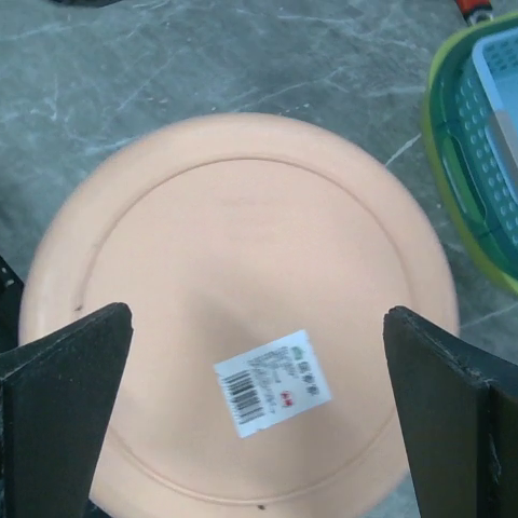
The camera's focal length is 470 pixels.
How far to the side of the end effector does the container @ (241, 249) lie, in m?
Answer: left 0.009
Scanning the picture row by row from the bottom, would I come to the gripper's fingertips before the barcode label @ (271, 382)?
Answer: no
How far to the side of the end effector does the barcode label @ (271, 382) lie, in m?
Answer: right 0.004
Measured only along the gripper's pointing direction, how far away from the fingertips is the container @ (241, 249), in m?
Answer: 0.054
